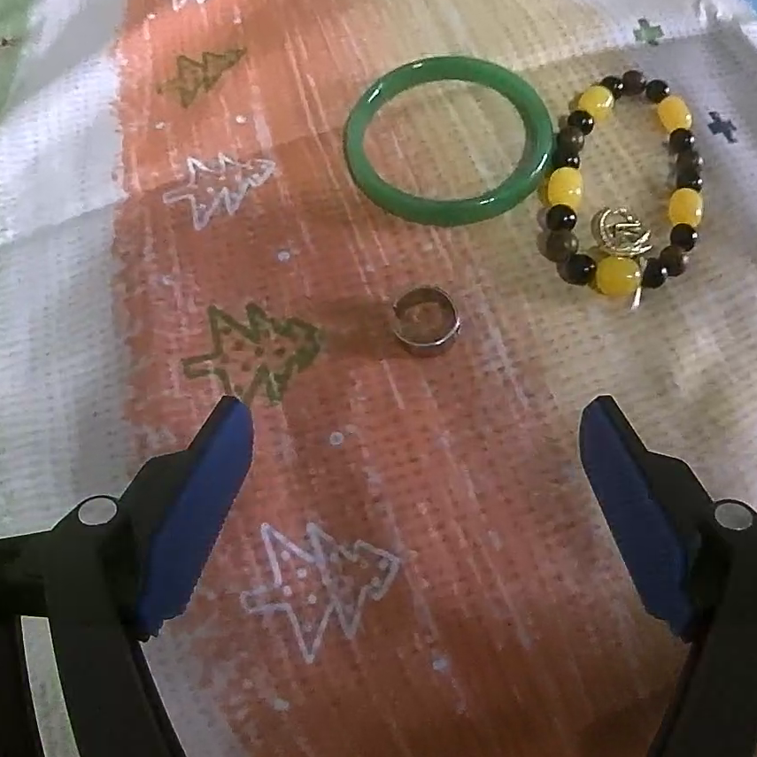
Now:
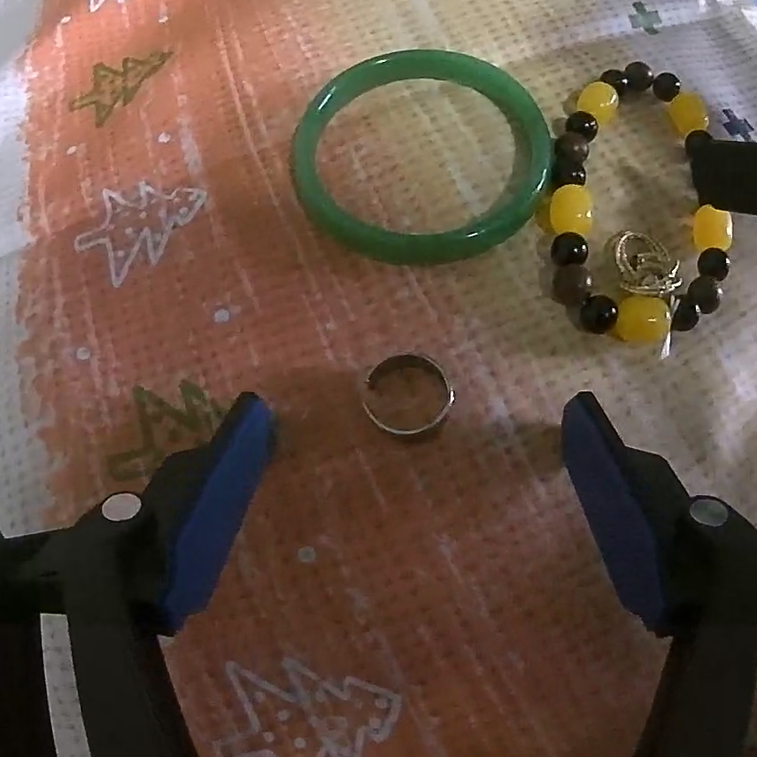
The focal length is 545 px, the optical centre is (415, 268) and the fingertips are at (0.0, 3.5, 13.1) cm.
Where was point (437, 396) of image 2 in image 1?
[448, 324]
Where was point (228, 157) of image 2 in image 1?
[294, 137]
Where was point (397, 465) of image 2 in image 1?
[412, 374]
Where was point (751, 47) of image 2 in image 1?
[744, 58]
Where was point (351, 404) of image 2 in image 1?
[381, 326]
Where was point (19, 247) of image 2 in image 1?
[114, 201]
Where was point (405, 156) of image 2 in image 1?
[436, 141]
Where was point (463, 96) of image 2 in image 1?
[485, 95]
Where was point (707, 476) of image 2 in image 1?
[666, 408]
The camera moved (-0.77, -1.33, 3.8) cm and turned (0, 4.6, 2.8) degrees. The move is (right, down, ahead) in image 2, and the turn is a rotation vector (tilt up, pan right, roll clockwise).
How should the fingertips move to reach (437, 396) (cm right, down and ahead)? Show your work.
In image 1: (448, 324)
Lens distortion: small
Corrected for the turn = (448, 324) rotated by (0, -4.6, -2.8) degrees = (407, 323)
Parallax in y = 323 - 396 = -73 px
Pixels from centre = 323 - 268 = 55 px
Depth = (focal length * move down - pixels from centre * move ahead) / parallax = (545 * (-1.33) - 55 * 3.8) / (-73) = (-724.85 - 209) / (-73) = -933.85 / (-73) = 12.8 cm
Right of the camera = (x - centre x) * depth / focal length = (437 - 415) * 12.8 / 545 = 0.5 cm
Down from the camera = (y - centre y) * depth / focal length = (396 - 268) * 12.8 / 545 = 3.0 cm
Offset = (right, down, depth) - fingertips = (0.5, 3.0, 12.8) - (0.0, 3.5, 13.1) = (0.5, -0.5, -0.3) cm
Between the fingers? yes
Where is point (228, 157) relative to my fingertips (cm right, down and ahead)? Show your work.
In image 1: (294, 137)
Lens distortion: too large to triangulate
Depth ≈ 15.3 cm
Right of the camera ≈ -5.5 cm
Down from the camera ≈ -3.3 cm
Offset = (right, down, depth) - fingertips = (-5.5, -3.3, 15.3) - (0.0, 3.5, 13.1) = (-5.5, -6.8, 2.2) cm
Between the fingers? no
